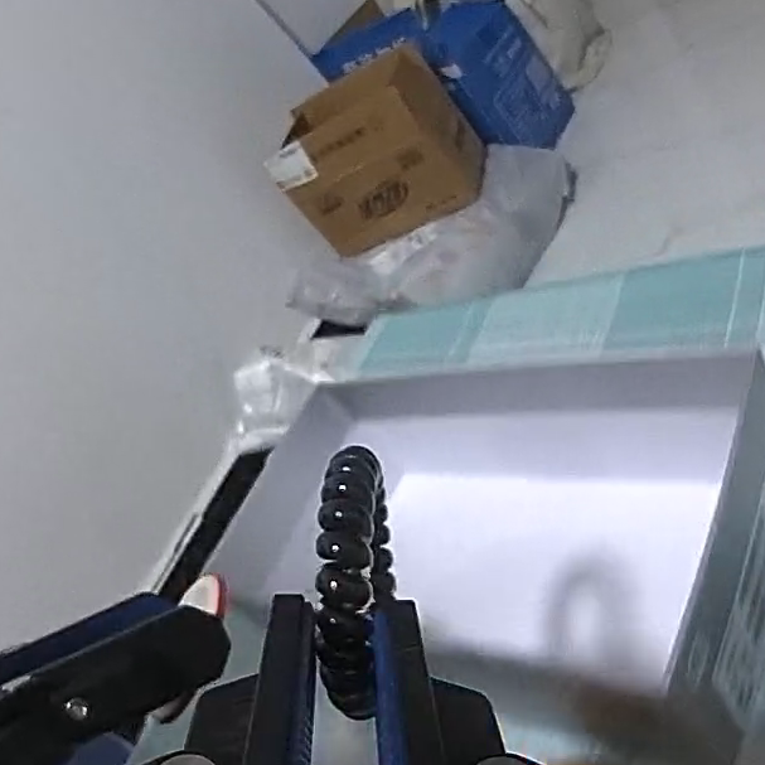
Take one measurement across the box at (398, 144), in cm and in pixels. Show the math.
Actual size ≈ 28.5 cm
Edge pixels: (301, 211), (454, 106)
Apparent size = √((454 - 301)² + (211 - 106)²) = 186 px
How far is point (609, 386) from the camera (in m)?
0.23
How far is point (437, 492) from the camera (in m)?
0.32
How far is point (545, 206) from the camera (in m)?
1.13
